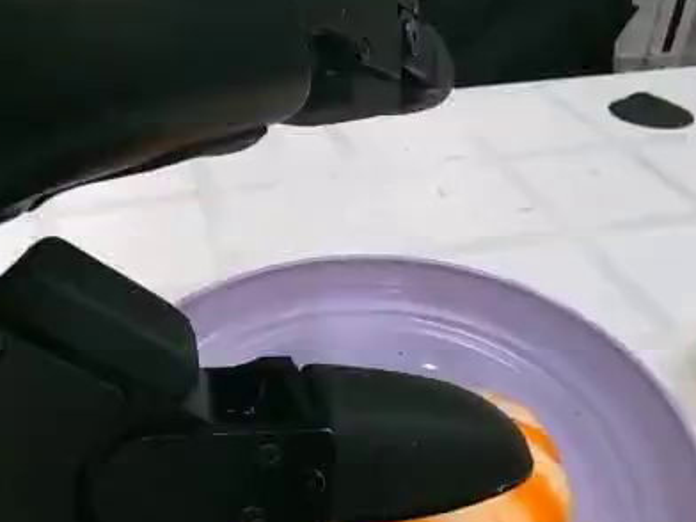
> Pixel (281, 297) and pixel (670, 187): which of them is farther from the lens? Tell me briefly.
Seen from the camera, of pixel (281, 297) and pixel (670, 187) the further one is pixel (670, 187).
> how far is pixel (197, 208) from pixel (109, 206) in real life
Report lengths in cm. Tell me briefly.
Between pixel (109, 206) and pixel (197, 208), the distance is 5.1 cm.
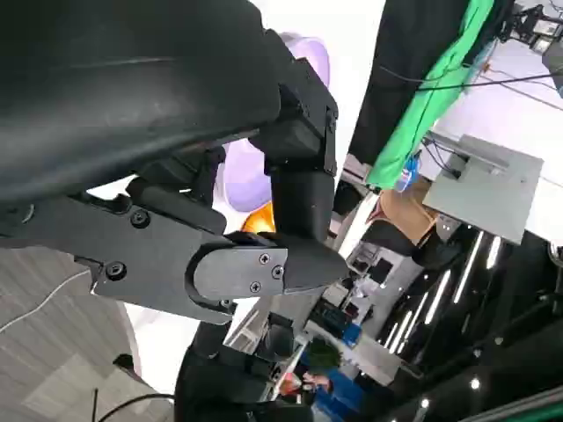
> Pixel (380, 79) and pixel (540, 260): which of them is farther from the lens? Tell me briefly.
Seen from the camera, of pixel (380, 79) and pixel (540, 260) the further one is pixel (540, 260).
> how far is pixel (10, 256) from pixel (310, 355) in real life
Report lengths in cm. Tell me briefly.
Between pixel (310, 355) and pixel (10, 256), the distance is 451.5 cm.
